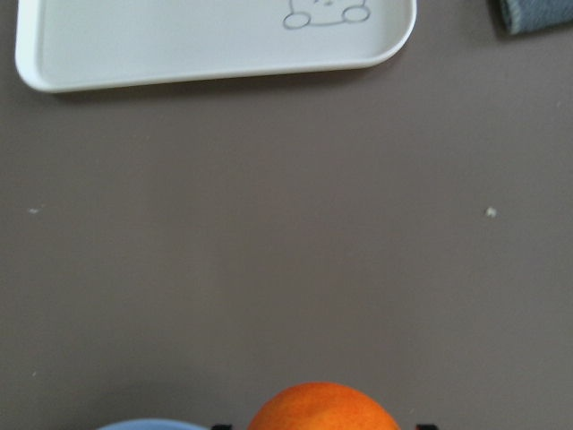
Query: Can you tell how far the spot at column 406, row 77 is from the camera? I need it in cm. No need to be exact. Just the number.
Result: 27
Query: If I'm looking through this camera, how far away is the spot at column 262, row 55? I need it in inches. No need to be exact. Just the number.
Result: 12
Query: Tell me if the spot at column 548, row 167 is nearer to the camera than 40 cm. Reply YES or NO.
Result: YES
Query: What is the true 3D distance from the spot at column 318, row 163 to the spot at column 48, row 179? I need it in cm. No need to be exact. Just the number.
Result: 22
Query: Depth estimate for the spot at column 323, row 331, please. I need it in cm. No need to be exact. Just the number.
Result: 27
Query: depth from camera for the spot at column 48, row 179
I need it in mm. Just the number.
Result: 328
